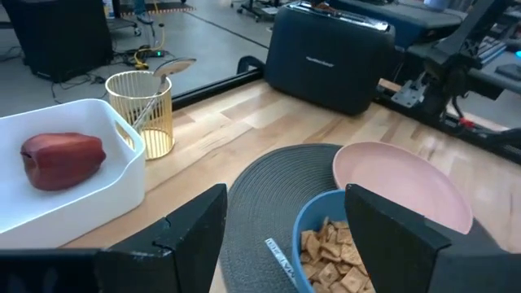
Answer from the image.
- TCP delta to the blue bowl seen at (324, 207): Right by 56 mm, then down by 100 mm, then forward by 149 mm
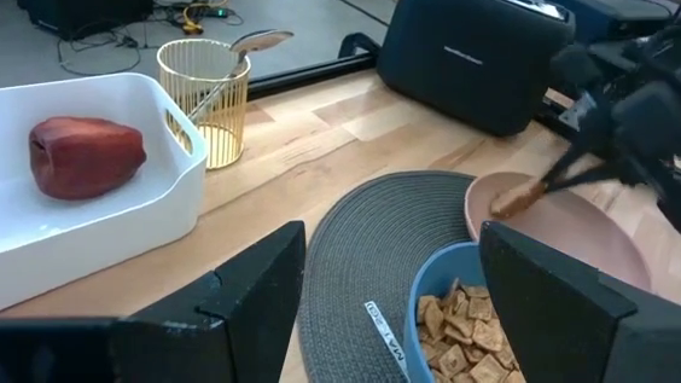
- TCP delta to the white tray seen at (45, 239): Left by 200 mm, then down by 65 mm, then forward by 108 mm
